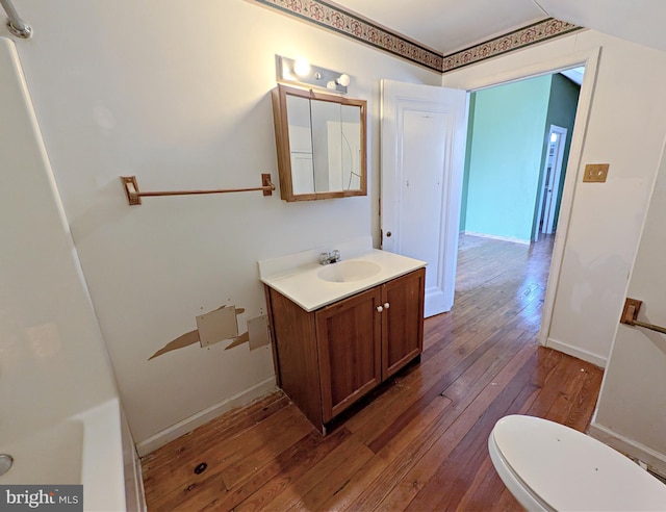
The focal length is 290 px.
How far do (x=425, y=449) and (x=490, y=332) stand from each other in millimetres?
1349

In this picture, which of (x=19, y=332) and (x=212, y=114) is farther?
(x=212, y=114)

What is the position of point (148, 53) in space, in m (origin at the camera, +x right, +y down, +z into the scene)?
(-0.77, -0.85, 1.21)

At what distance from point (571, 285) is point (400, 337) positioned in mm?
1320

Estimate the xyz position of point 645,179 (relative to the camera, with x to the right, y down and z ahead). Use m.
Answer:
(1.79, -0.44, 1.65)

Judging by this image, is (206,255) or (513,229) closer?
(206,255)

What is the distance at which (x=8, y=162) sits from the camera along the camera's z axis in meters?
0.97

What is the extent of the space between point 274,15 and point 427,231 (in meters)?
1.81

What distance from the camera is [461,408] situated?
5.58 feet

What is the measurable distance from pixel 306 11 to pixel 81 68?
1135 millimetres

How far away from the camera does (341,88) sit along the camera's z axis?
1.79 meters

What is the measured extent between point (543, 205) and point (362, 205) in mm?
5317

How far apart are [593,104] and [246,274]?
7.67 ft

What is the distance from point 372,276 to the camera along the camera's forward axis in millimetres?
1718

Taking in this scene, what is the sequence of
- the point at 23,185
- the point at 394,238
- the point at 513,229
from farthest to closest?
the point at 513,229
the point at 394,238
the point at 23,185

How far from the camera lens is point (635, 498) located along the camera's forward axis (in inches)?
33.5

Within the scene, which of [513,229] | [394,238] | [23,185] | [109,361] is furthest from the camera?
[513,229]

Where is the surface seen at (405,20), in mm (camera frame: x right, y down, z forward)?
(464, -1513, 1854)

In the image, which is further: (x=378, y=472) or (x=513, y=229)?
(x=513, y=229)

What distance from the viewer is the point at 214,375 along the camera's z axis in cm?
165

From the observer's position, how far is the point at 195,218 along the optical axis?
1430 mm

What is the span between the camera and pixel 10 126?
956 millimetres

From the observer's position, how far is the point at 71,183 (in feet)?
3.72
